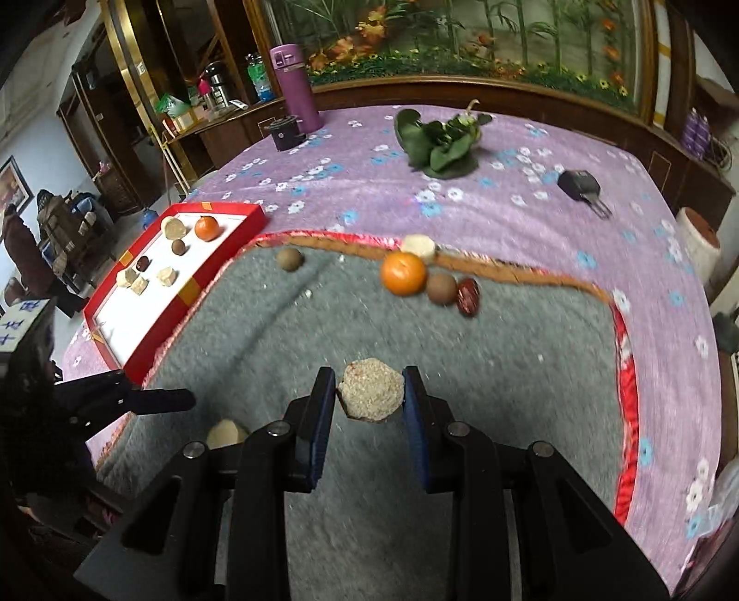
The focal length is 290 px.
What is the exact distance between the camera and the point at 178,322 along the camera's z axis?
24.9 centimetres

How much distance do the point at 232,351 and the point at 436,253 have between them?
0.632ft

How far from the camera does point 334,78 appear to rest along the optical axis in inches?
41.04

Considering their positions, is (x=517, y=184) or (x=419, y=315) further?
(x=517, y=184)

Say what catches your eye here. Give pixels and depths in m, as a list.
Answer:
- grey mat (507, 392): 0.163 m
- red date (469, 297): 0.193 m
- brown round fruit (441, 289): 0.198 m
- red tray (216, 267): 0.280 m

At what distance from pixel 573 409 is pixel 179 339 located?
0.34 m

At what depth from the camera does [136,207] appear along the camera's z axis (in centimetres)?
273.8

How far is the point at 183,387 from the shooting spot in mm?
205

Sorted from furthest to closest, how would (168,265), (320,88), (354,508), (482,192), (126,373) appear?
(320,88), (168,265), (482,192), (126,373), (354,508)

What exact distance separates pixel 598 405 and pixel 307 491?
0.19m

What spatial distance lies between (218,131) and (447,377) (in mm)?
1759

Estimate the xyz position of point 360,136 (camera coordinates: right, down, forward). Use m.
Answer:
(-0.012, -0.315, 0.467)

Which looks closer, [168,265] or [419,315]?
[419,315]

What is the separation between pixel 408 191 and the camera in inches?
12.45

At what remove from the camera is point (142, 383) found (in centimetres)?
21.3

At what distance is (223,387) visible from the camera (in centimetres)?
20.1

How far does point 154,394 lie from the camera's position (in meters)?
0.15

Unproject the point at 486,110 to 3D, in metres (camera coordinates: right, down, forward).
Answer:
(0.503, -0.816, 0.911)
